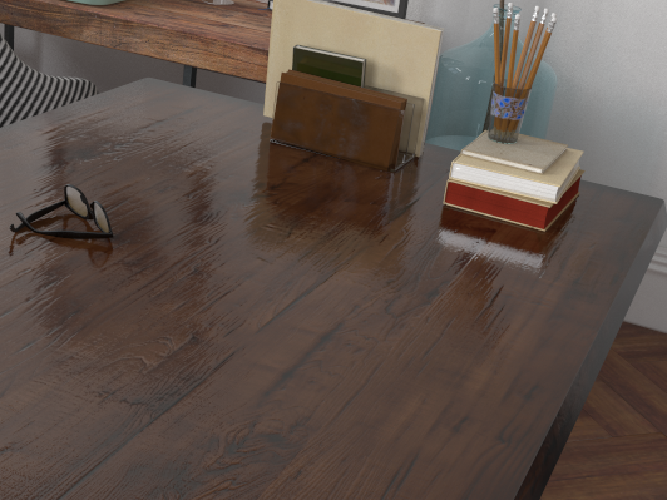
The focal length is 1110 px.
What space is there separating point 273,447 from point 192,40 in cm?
176

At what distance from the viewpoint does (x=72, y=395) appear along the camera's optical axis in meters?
1.07

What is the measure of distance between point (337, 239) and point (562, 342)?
1.15 ft

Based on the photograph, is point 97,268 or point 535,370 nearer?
point 535,370

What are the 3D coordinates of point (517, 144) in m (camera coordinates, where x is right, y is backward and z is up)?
(0.29, -1.79, 0.17)

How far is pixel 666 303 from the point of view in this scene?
3204mm

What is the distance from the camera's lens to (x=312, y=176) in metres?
1.77

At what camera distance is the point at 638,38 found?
119 inches

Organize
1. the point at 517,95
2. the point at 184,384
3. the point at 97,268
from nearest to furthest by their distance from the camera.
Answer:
the point at 184,384, the point at 97,268, the point at 517,95

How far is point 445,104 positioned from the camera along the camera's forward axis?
112 inches

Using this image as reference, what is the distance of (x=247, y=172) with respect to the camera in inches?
68.6

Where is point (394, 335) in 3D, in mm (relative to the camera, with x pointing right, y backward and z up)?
(69, -1291, -98)

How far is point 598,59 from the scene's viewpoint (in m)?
3.08

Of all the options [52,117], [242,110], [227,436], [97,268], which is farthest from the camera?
[242,110]

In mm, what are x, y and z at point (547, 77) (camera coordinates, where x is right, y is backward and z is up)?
(530, -2824, 432)

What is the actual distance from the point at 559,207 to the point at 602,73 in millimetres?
1457

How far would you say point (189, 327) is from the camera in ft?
4.06

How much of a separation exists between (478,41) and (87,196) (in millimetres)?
1550

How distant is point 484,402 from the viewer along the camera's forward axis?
118cm

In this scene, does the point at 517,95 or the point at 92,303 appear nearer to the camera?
the point at 92,303

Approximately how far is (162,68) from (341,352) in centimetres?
255

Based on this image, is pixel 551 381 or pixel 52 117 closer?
pixel 551 381

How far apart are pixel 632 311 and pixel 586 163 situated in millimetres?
445
